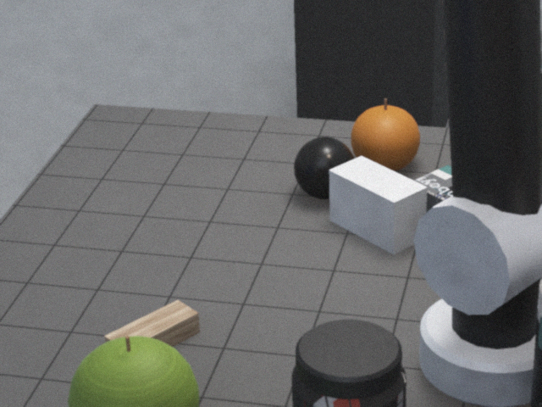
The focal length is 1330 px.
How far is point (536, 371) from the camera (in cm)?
82.7
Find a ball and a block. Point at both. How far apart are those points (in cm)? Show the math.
Ball: at (319, 164), depth ≈ 109.9 cm
Block: at (376, 203), depth ≈ 104.4 cm
Difference across the image ≈ 5.3 cm
Depth difference = 109.9 - 104.4 = 5.5 cm
Distance = √(difference across the image² + depth difference²) = √(5.3² + 5.5²) = 7.6 cm
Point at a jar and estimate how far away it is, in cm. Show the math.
Location: (349, 366)
Edge pixels: (295, 363), (401, 363)
Span in the image = 401 - 295 = 106 px
True span ≈ 5.8 cm
Distance = focal length · true span / span in the image = 1330 · 5.8 / 106 = 72.8 cm
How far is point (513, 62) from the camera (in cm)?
78.5
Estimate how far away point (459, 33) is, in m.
0.787
